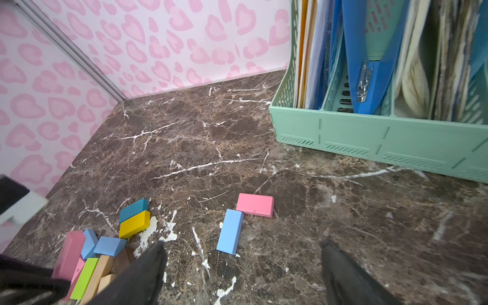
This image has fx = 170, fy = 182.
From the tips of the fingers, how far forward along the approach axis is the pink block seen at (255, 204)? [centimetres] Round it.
Approximately 16 centimetres.
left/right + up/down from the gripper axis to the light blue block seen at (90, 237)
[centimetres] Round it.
Left by 33 centimetres, down by 23 centimetres.
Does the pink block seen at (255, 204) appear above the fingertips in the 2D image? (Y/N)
Y.
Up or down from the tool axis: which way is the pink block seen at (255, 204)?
Down.
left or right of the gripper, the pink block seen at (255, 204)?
Right.
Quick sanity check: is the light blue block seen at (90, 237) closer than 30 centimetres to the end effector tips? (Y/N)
N.
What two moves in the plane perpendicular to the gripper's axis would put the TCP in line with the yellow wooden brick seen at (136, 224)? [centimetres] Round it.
Left by 22 centimetres, down by 19 centimetres.
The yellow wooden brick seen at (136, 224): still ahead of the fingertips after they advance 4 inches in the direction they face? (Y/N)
Y.
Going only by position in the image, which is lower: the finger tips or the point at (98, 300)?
The point at (98, 300).
